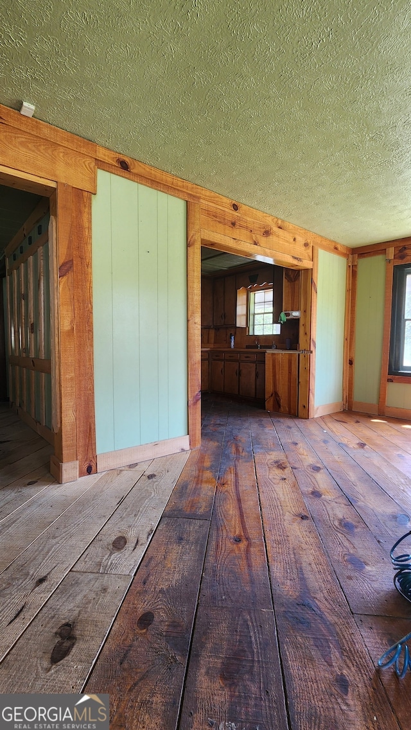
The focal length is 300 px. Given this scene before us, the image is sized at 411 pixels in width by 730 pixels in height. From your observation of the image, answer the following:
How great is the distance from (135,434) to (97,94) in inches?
85.5

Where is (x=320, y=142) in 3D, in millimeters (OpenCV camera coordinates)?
(771, -1499, 2049)

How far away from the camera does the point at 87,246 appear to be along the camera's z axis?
213 cm

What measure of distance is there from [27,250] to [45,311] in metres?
1.01

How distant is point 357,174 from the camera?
2496 millimetres

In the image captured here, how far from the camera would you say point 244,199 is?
9.77 feet

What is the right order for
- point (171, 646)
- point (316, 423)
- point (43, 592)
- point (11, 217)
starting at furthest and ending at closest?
point (316, 423)
point (11, 217)
point (43, 592)
point (171, 646)

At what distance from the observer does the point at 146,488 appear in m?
1.99

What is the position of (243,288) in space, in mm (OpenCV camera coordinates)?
(744, -1514, 6035)

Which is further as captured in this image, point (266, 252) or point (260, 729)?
point (266, 252)

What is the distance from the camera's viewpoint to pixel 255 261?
554cm

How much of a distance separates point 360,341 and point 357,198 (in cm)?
228

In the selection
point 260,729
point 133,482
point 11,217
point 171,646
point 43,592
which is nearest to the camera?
point 260,729

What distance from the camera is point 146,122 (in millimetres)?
1862

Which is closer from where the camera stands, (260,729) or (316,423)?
(260,729)

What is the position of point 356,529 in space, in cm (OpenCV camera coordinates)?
(78, 84, 156)

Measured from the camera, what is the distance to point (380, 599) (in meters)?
1.12

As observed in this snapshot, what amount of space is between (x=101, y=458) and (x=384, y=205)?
356 centimetres

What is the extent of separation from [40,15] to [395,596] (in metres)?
2.68

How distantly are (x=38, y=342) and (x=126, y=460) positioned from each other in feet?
5.41

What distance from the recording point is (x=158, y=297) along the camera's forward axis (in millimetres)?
2545

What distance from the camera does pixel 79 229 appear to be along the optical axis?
82.6 inches

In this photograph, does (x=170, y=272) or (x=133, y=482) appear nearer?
(x=133, y=482)
